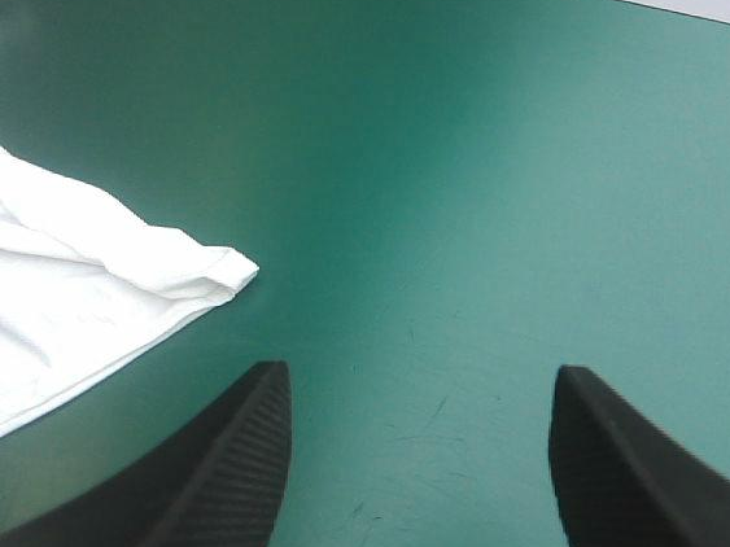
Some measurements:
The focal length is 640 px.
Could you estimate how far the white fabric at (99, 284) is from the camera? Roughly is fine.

Around 19 in.

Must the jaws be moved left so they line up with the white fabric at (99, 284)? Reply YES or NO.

YES.

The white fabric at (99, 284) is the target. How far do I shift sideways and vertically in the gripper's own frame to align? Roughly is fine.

Left by 9 in, down by 5 in.

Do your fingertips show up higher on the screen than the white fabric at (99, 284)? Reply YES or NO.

NO.

